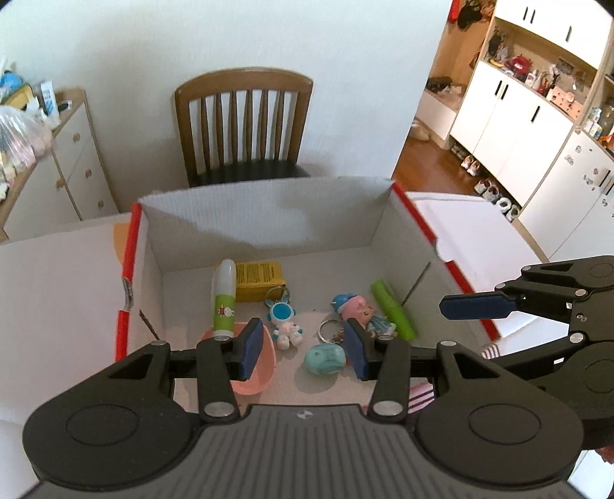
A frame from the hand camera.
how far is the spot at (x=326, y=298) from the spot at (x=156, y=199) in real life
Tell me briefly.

About 20.7 centimeters, straight-line.

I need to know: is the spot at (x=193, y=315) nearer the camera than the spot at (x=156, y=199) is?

Nope

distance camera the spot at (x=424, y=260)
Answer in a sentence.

It's roughly 27.2 centimeters from the lens.

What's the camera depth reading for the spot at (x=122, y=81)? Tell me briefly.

Approximately 63.6 centimeters.

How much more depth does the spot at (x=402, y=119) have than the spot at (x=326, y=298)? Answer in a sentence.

It's 77.4 centimeters farther away.

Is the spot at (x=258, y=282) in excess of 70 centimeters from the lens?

Nope

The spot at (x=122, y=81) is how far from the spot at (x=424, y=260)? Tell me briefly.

Roughly 95.2 centimeters.

